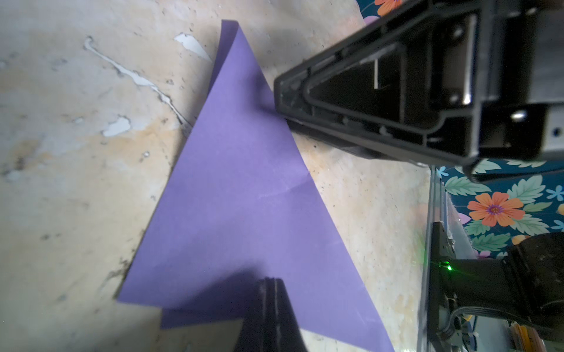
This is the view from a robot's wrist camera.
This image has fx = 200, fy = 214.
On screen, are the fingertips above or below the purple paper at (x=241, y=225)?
below
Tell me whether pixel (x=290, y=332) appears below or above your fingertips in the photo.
below
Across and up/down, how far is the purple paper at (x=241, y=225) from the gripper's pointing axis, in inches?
0.6 inches to the left; 1.0 inches up
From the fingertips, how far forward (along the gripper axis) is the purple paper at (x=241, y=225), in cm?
1.4 centimeters
